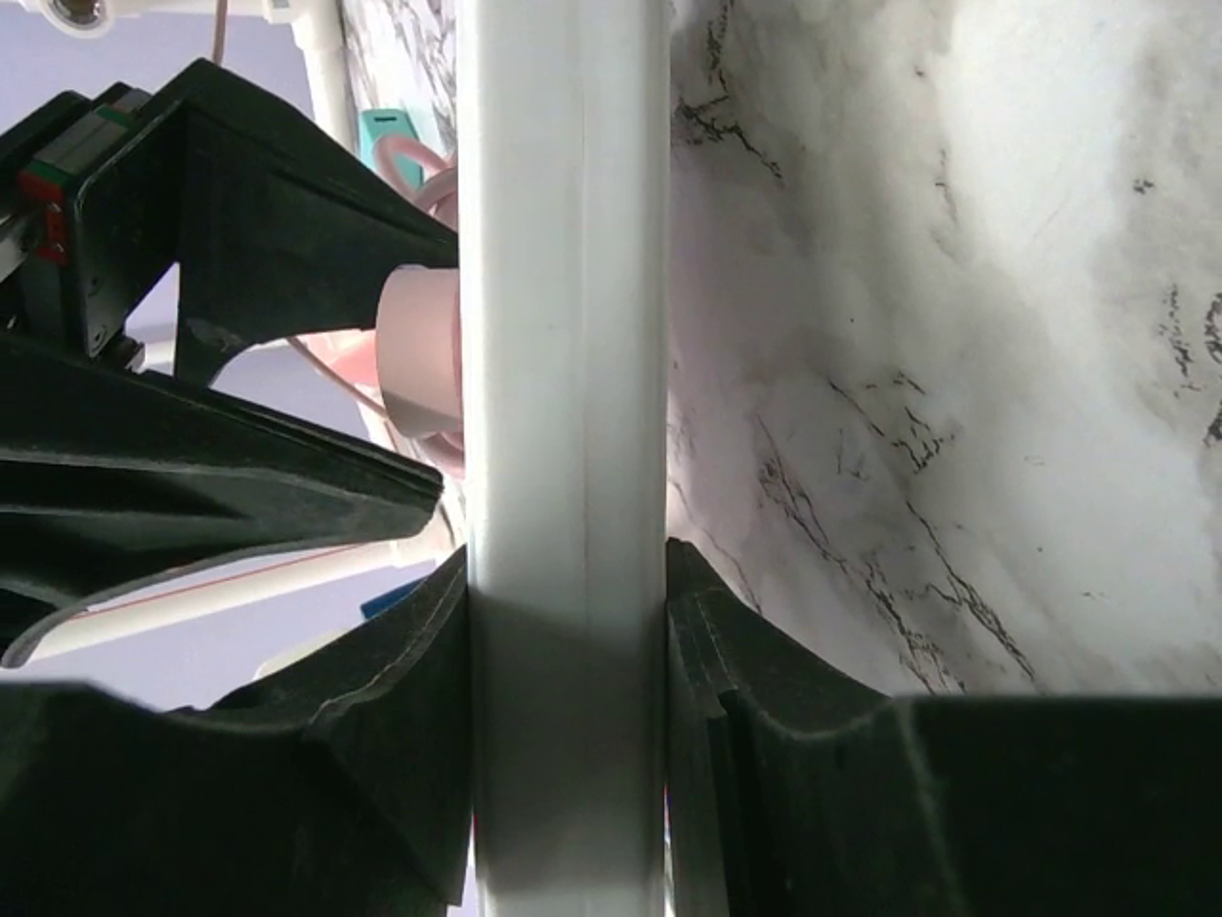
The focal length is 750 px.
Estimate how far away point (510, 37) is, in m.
0.102
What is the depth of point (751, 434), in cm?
17.7
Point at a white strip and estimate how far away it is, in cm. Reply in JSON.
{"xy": [562, 94], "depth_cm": 10.3}
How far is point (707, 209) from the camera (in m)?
0.171
